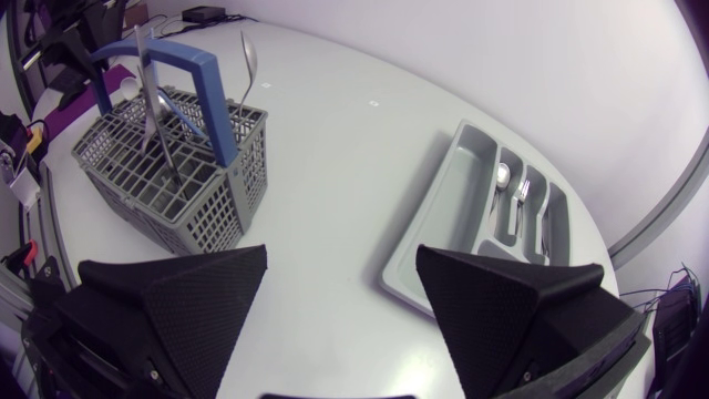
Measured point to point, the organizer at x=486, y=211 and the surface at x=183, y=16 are 139.5 centimeters apart.
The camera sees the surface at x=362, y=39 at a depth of 70.0 centimeters.
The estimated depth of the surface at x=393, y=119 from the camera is 48.7 centimeters.
